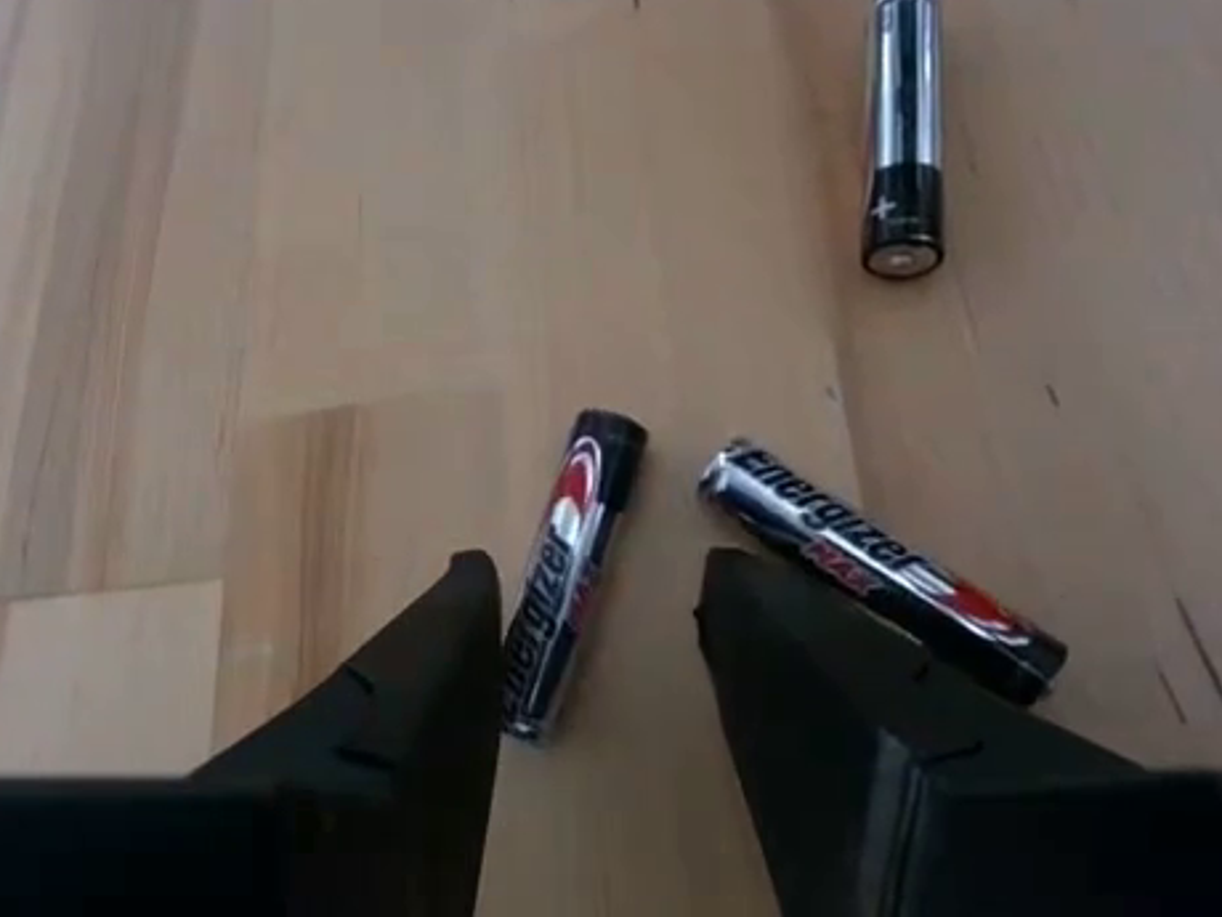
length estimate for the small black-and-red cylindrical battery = 4.3 cm.
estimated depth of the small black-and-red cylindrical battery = 10.8 cm.
